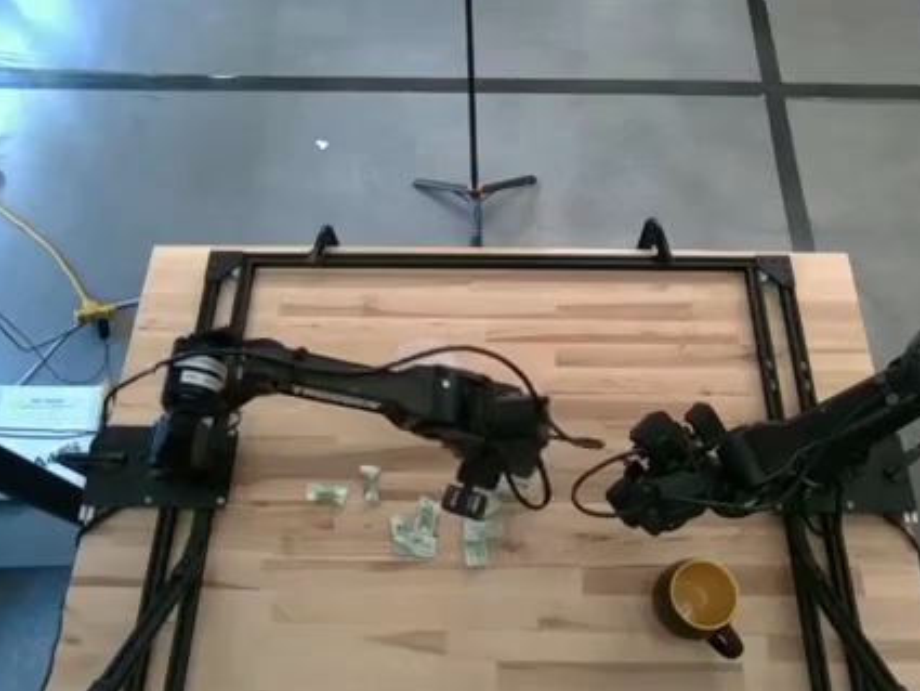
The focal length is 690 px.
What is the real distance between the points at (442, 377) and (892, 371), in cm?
45.4
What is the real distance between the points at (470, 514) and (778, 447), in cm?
36.7
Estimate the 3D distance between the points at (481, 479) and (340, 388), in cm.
26.5
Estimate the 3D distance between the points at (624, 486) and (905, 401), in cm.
33.2
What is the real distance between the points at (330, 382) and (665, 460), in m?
0.422
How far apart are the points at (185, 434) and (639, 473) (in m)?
0.573
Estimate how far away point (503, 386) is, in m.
0.914
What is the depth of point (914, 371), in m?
0.669
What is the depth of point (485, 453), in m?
0.840
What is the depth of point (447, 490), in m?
0.882
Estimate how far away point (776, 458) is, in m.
0.724
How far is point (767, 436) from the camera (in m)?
0.732
